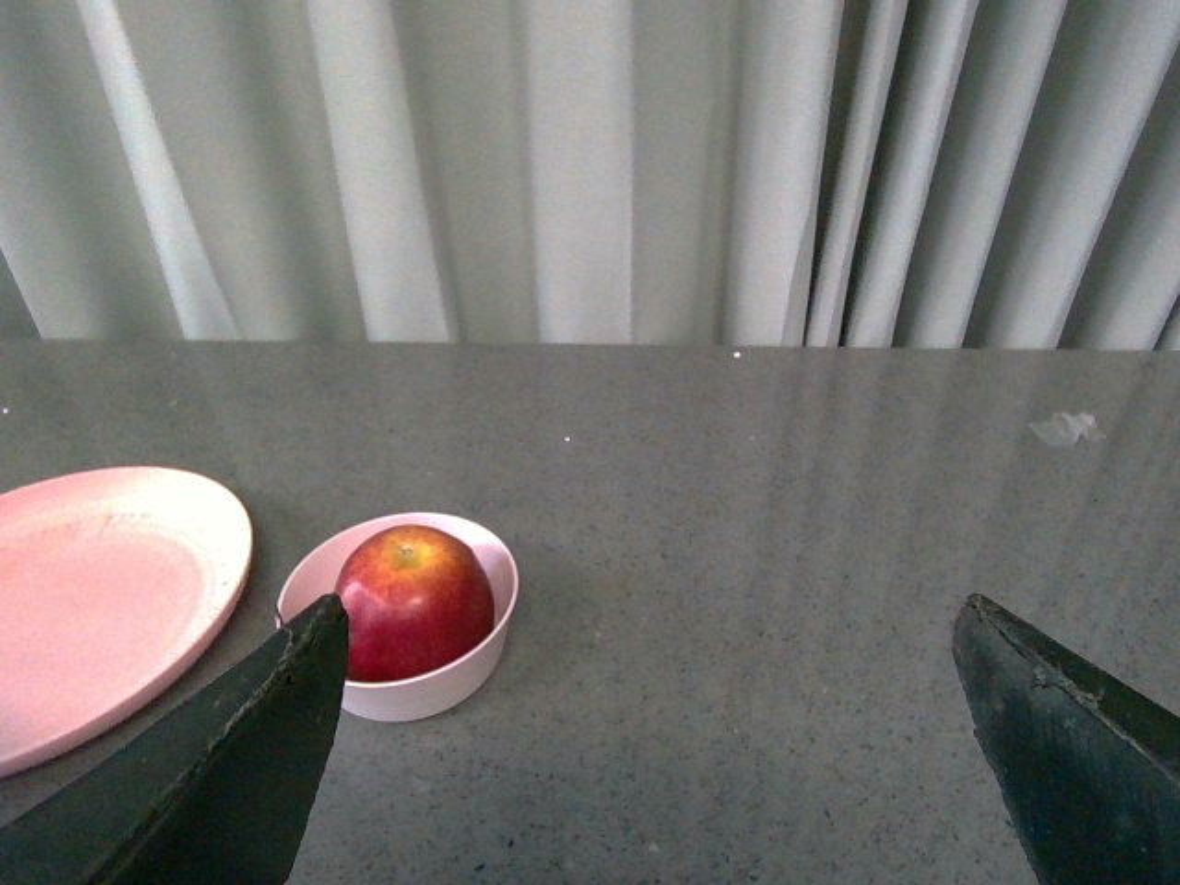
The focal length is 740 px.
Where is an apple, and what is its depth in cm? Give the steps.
Location: (415, 589)
Endpoints: (406, 526), (424, 671)
Size in the image = √((424 − 406)² + (671 − 526)²) = 146 px
Physical size ≈ 6.9 cm
Distance = focal length × physical size ÷ size in the image = 740 × 6.9 ÷ 146 = 35.0 cm
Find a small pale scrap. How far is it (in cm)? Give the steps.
Location: (1062, 428)
Endpoints: (1031, 429), (1099, 429)
Size in the image = 1099 − 1031 = 68 px
Physical size ≈ 5.6 cm
Distance = focal length × physical size ÷ size in the image = 740 × 5.6 ÷ 68 = 60.9 cm
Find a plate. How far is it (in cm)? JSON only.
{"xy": [124, 561], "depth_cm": 44.8}
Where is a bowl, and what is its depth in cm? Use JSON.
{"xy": [432, 692], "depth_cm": 34.4}
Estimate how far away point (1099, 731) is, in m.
0.074
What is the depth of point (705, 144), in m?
0.616
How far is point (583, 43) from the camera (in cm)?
56.1
